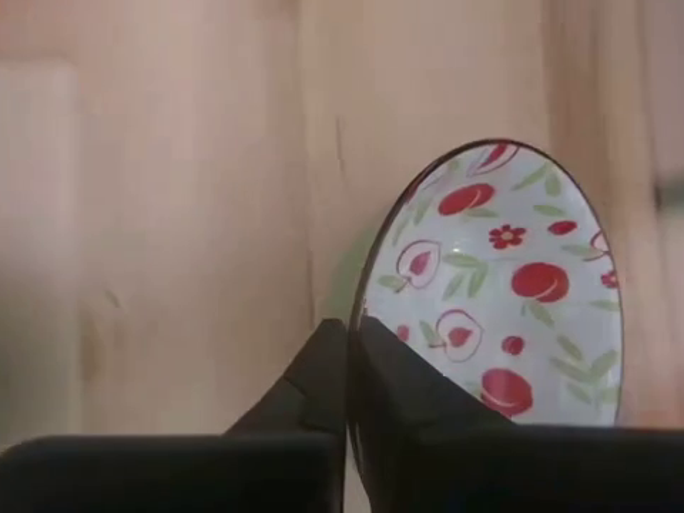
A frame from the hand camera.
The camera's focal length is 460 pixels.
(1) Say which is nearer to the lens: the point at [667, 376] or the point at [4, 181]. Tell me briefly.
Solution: The point at [4, 181], it seems.
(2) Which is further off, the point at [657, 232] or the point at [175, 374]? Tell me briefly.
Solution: Probably the point at [657, 232].
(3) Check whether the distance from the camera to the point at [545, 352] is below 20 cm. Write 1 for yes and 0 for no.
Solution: 1
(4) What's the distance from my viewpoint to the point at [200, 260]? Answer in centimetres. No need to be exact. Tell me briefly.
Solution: 18 cm, roughly.
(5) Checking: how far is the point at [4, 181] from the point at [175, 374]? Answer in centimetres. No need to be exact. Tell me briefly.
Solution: Roughly 10 cm in a straight line.
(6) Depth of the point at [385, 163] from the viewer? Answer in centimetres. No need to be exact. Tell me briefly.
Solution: Around 20 cm.
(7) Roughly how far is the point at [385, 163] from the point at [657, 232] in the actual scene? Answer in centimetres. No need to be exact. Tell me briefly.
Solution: It comes to 13 cm.
